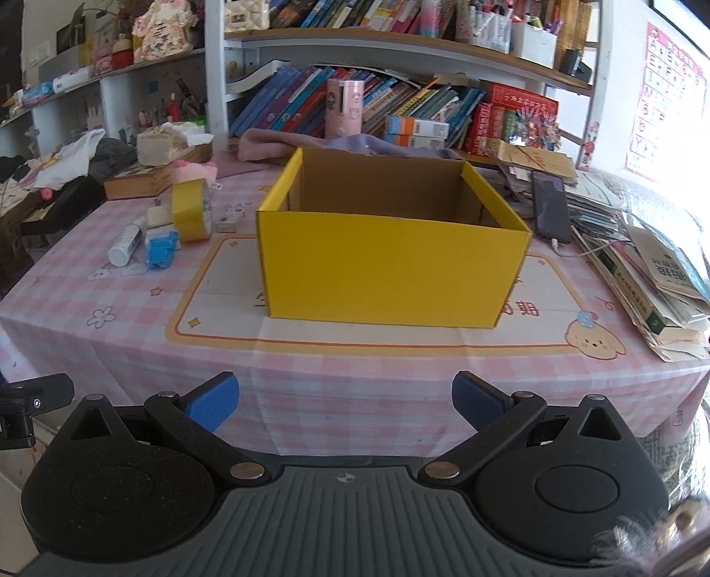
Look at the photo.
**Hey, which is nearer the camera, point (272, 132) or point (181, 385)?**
point (181, 385)

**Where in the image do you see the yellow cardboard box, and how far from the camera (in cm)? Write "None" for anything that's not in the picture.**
(395, 262), 28.5 cm

